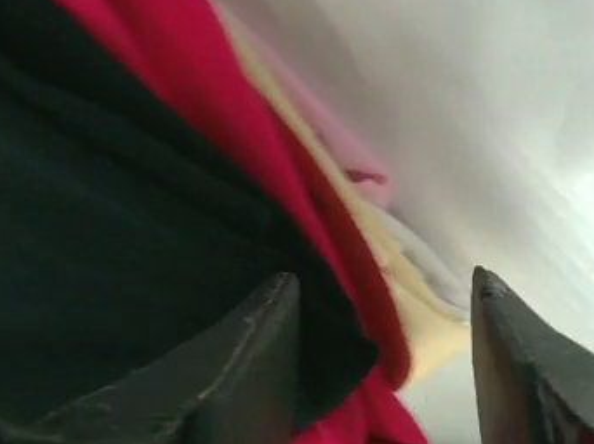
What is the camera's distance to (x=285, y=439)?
0.449 feet

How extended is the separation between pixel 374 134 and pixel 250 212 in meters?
0.053

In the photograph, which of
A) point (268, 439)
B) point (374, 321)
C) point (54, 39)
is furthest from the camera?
point (374, 321)

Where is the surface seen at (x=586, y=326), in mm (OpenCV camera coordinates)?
(80, 29, 180)

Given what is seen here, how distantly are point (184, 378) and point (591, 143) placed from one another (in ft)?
0.357

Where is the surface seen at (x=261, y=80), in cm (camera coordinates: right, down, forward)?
(-0.9, -3.7, 17.8)

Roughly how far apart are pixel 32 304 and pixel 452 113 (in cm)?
11.0

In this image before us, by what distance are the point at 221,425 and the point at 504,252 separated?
0.388ft

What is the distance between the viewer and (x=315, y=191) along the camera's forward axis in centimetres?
16.2

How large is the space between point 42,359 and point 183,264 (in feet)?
0.137

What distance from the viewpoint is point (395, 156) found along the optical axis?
0.187 meters

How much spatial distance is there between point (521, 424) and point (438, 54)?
96mm

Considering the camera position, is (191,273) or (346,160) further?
(346,160)

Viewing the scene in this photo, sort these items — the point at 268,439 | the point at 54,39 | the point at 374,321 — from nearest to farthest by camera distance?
the point at 268,439 < the point at 54,39 < the point at 374,321

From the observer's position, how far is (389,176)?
193 millimetres

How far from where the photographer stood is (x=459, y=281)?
0.199 metres

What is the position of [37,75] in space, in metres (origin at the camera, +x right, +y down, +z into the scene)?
(-0.054, -0.031, 0.148)

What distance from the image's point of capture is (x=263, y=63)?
192 mm

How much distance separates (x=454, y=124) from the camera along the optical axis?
0.170m

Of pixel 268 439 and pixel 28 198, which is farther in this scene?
pixel 28 198

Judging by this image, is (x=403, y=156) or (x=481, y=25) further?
(x=403, y=156)

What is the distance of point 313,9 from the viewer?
0.579ft

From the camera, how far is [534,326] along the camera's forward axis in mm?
106
